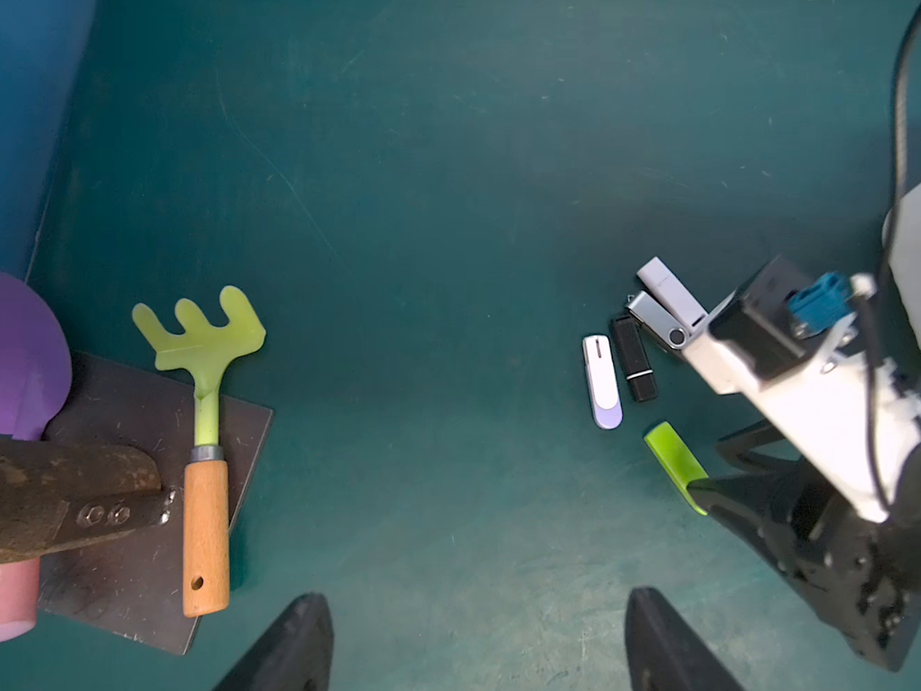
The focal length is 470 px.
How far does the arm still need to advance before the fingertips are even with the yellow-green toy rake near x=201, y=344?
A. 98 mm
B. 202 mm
B
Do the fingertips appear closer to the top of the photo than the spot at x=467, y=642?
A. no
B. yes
B
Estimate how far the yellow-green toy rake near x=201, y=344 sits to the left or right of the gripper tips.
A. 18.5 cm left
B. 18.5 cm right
A
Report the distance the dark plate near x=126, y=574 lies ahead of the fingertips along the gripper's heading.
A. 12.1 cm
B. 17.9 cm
A
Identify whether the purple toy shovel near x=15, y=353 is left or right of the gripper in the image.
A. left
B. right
A
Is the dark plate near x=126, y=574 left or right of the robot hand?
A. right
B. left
B
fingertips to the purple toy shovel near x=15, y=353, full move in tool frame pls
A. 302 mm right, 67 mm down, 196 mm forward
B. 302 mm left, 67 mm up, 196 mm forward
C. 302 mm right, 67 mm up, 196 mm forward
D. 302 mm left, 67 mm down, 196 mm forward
D
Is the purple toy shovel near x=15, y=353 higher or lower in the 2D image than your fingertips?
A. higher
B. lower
A
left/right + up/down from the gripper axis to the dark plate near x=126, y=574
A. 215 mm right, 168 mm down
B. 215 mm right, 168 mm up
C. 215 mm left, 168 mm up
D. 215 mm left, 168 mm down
D
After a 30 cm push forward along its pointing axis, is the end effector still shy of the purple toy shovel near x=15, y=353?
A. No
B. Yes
A
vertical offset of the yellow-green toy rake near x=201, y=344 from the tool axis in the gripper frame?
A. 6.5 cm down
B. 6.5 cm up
A
